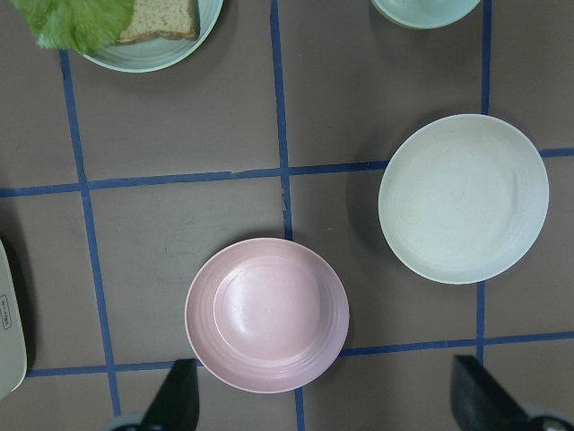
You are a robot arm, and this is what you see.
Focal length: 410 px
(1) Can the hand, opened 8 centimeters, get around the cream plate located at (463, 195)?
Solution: nope
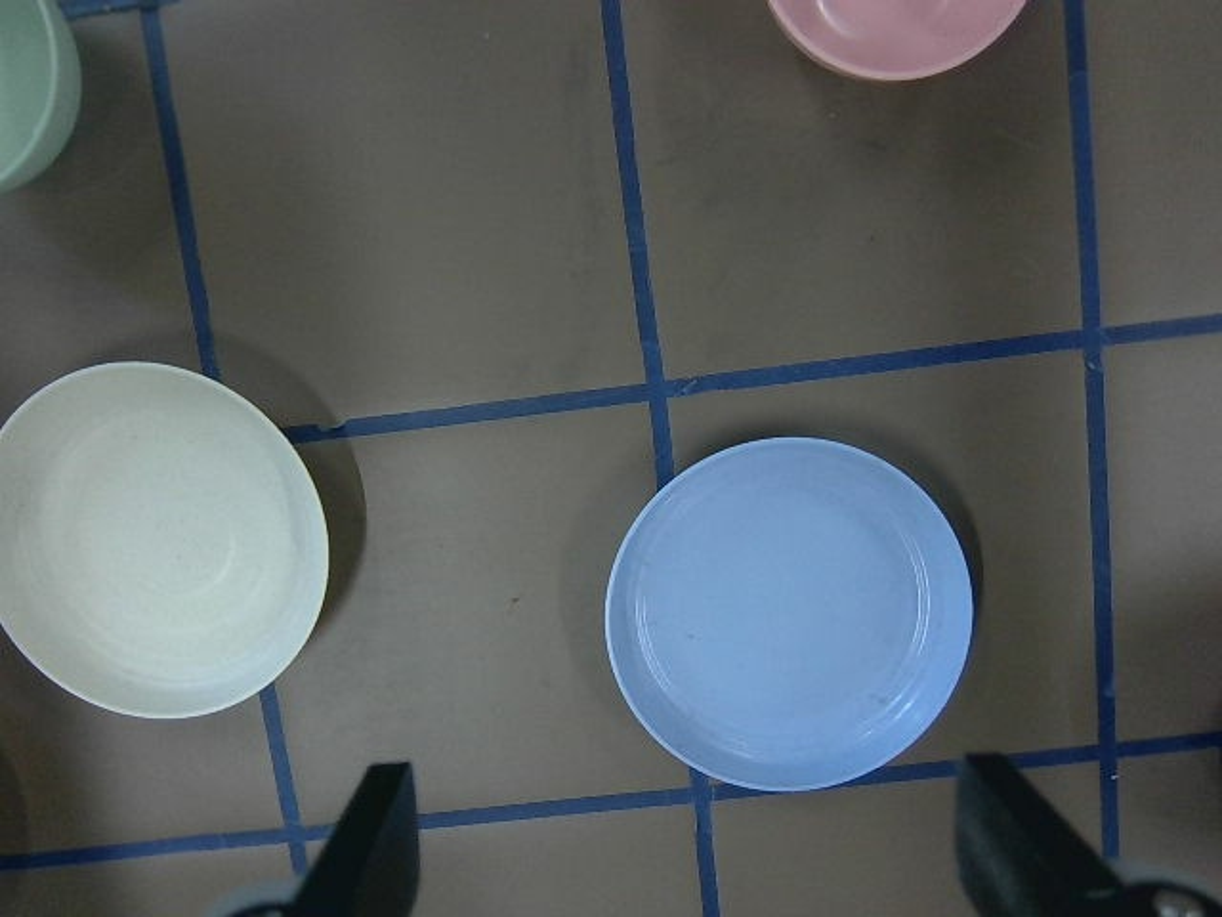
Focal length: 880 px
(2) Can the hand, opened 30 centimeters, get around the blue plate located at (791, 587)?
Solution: yep
